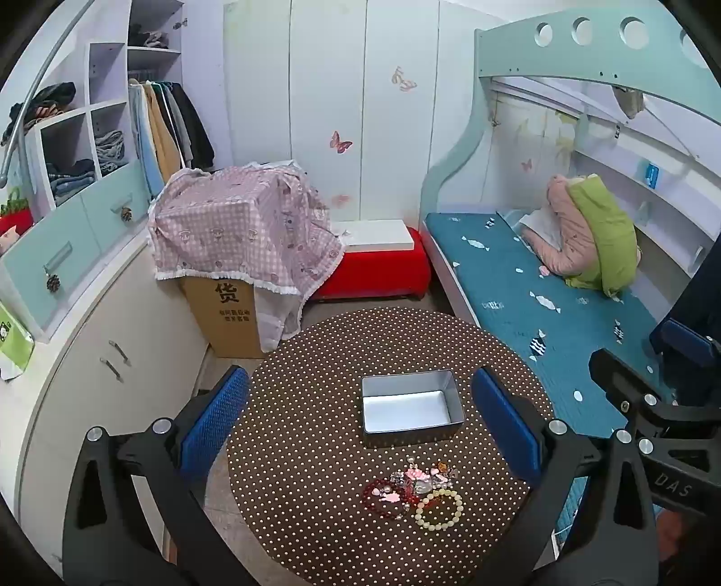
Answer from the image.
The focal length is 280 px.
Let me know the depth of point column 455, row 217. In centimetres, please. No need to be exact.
156 centimetres
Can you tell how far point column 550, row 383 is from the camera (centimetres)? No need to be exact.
69 centimetres
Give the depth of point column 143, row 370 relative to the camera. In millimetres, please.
708 millimetres
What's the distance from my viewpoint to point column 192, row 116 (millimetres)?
931 millimetres
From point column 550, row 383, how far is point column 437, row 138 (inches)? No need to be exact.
52 inches
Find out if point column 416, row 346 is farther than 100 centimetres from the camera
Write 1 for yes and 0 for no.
0
